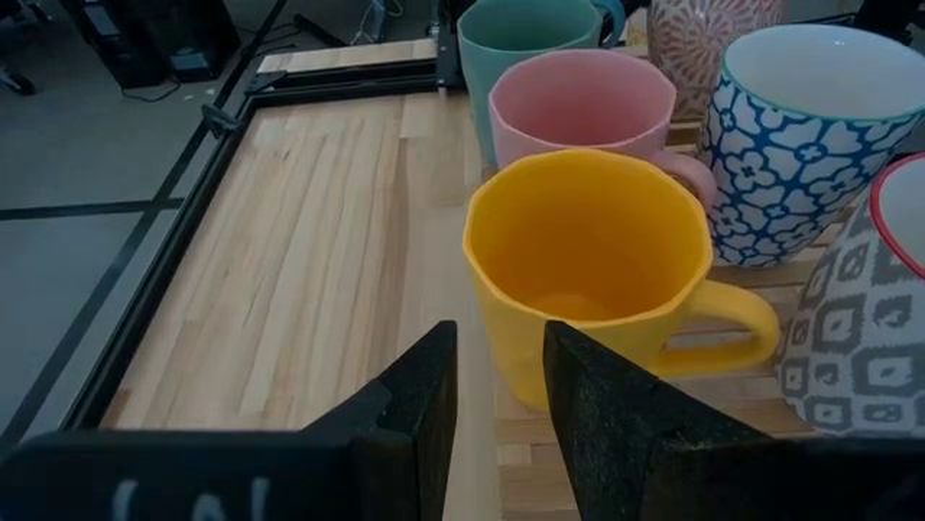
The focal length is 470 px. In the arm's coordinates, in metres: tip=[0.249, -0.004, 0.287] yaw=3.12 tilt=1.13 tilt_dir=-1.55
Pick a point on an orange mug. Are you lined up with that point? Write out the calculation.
Orange mug: at (593, 261)
Going straight down, the gripper lands: below the picture
Error right in the picture ~ 0.045 m
Error up in the picture ~ 0.099 m
Picture right, in the arm's axes = (cos(yaw), sin(yaw)) = (cos(3.12), sin(3.12)) = (-1.000, 0.022)
Picture up, in the arm's axes = (-sin(yaw), cos(yaw)) = (-0.022, -1.000)
Move = error right * picture right + error up * picture up = 0.045 * (-1.000, 0.022) + 0.099 * (-0.022, -1.000) = (-0.047, -0.098) m
Goal = tip + move = (0.249, -0.004) + (-0.047, -0.098) = (0.202, -0.102) m
Distance to move = sqrt((-0.047)**2 + (-0.098)**2) = 0.109 m
Lined up (within 0.02 m)? 0.109 >= 0.02, so no
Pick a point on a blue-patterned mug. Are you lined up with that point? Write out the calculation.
Blue-patterned mug: at (795, 130)
Going straight down, the gripper lands: below the picture
Error right in the picture ~ 0.126 m
Error up in the picture ~ 0.112 m
Picture right, in the arm's axes = (cos(yaw), sin(yaw)) = (cos(3.12), sin(3.12)) = (-1.000, 0.022)
Picture up, in the arm's axes = (-sin(yaw), cos(yaw)) = (-0.022, -1.000)
Move = error right * picture right + error up * picture up = 0.126 * (-1.000, 0.022) + 0.112 * (-0.022, -1.000) = (-0.128, -0.109) m
Goal = tip + move = (0.249, -0.004) + (-0.128, -0.109) = (0.121, -0.113) m
Distance to move = sqrt((-0.128)**2 + (-0.109)**2) = 0.168 m
Lined up (within 0.02 m)? 0.168 >= 0.02, so no
